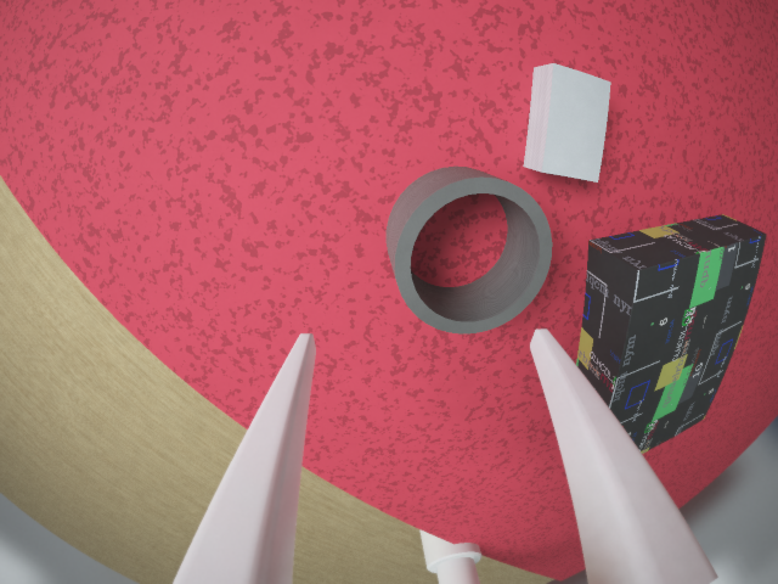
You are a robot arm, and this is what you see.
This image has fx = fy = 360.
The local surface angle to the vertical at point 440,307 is 0 deg.
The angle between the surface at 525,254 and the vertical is 0 deg.
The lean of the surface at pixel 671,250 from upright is 0 deg.
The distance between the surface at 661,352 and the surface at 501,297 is 0.157 m.
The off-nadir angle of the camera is 27 deg.
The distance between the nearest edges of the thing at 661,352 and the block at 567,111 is 0.052 m.
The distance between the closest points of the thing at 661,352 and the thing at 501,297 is 0.063 m.
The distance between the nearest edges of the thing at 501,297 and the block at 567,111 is 0.020 m.
